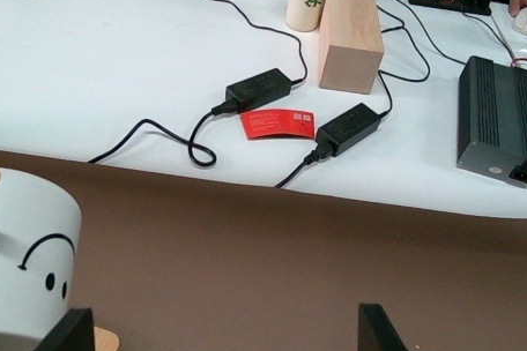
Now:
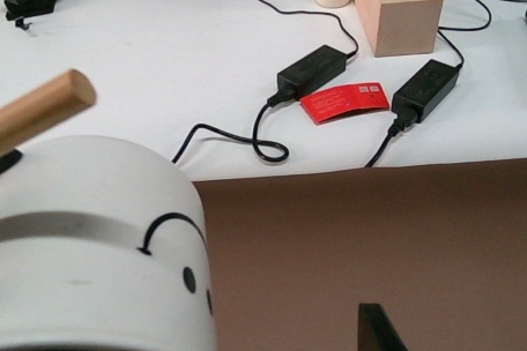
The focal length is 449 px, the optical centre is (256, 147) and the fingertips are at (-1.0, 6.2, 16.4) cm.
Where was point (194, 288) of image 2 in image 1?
[52, 287]
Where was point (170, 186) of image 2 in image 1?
[57, 212]
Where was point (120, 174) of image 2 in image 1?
[18, 202]
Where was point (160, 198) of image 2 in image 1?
[46, 222]
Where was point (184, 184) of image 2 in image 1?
[69, 209]
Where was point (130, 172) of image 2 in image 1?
[25, 201]
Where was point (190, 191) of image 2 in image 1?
[72, 214]
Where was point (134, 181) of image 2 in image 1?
[26, 207]
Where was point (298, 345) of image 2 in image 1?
[174, 321]
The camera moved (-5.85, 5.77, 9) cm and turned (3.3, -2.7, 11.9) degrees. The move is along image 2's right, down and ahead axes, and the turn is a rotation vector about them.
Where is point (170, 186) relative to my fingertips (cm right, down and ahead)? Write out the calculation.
Same point in image 1: (57, 212)
Lens distortion: small
Without the rotation = (57, 212) rotated by (-3.3, 2.7, -11.9) degrees = (99, 274)
Shift in y = 274 − 186 = 88 px
Pixels from centre = 274 − 147 = 127 px
Depth = (focal length × move down − pixels from centre × move ahead) ÷ shift = (449 × 5.77 − 127 × 9) ÷ 88 = (2590.73 − 1143) ÷ 88 = 1447.73 ÷ 88 = 16.5 cm
Right of the camera = (x − centre x) × depth ÷ focal length = (170 − 256) × 16.5 ÷ 449 = -3.2 cm
Down from the camera = (y − centre y) × depth ÷ focal length = (186 − 147) × 16.5 ÷ 449 = 1.4 cm
From the fingertips = (right, down, depth) − fingertips = (-3.2, 1.4, 16.5) − (-1.0, 6.2, 16.4) = (-2.2, -4.8, 0.1) cm
Between the fingers? no
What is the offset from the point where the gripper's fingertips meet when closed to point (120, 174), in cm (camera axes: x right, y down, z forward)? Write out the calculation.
Same point in image 1: (18, 202)
Lens distortion: small
Without the rotation = (18, 202) rotated by (-3.3, 2.7, -11.9) degrees = (60, 272)
Shift in y = 272 − 174 = 98 px
Pixels from centre = 272 − 147 = 125 px
Depth = (focal length × move down − pixels from centre × move ahead) ÷ shift = (449 × 5.77 − 125 × 9) ÷ 98 = (2590.73 − 1125) ÷ 98 = 1465.73 ÷ 98 = 15.0 cm
Right of the camera = (x − centre x) × depth ÷ focal length = (120 − 256) × 15.0 ÷ 449 = -4.5 cm
Down from the camera = (y − centre y) × depth ÷ focal length = (174 − 147) × 15.0 ÷ 449 = 0.9 cm
From the fingertips = (right, down, depth) − fingertips = (-4.5, 0.9, 15.0) − (-1.0, 6.2, 16.4) = (-3.5, -5.3, -1.4) cm
Between the fingers? no
